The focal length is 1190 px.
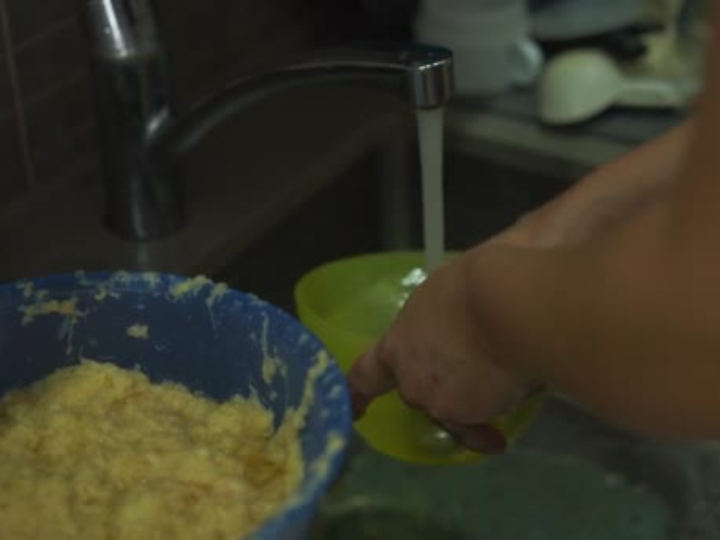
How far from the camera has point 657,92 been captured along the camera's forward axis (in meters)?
1.10

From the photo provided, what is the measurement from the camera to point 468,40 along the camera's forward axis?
110 centimetres

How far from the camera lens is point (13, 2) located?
2.84 feet

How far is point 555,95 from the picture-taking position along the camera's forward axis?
108 centimetres

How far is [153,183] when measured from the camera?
92cm

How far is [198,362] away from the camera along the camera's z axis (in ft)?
2.07

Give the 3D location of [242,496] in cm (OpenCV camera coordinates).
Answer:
(-5, 11, 55)

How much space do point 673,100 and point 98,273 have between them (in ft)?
2.16

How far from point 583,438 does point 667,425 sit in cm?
55

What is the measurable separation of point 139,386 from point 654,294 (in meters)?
0.31

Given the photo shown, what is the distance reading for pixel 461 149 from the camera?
1.11 meters

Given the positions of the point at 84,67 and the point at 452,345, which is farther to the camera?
the point at 84,67

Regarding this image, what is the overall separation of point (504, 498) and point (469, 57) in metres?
0.42

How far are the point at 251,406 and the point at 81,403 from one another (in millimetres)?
87

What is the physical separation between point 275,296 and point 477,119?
0.26m

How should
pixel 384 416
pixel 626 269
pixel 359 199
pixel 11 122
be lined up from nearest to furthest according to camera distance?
pixel 626 269 → pixel 384 416 → pixel 11 122 → pixel 359 199

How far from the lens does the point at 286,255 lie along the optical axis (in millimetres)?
1026

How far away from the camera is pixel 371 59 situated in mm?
788

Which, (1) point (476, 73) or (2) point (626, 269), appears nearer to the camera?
(2) point (626, 269)

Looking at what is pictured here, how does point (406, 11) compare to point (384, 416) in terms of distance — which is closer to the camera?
point (384, 416)

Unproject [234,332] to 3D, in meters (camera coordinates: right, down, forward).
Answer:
(-0.06, 0.03, 0.61)

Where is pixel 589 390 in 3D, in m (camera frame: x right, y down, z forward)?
(0.09, 0.05, 0.47)

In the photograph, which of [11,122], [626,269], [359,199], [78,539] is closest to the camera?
[626,269]
